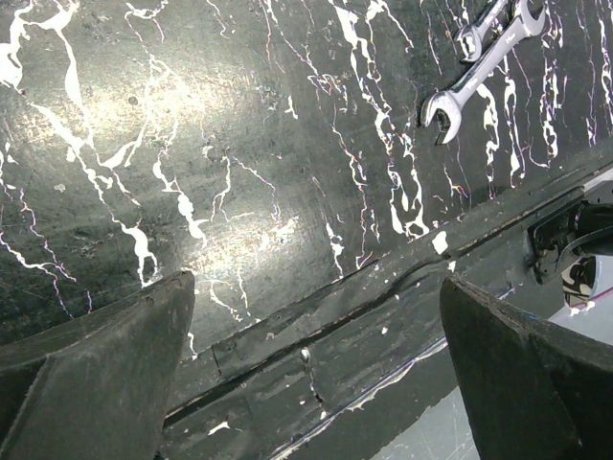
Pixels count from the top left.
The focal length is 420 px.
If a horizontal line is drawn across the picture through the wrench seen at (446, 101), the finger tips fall below it.
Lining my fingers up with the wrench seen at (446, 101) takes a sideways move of 4.4 inches to the right.
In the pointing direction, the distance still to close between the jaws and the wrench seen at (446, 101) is 9.4 inches.
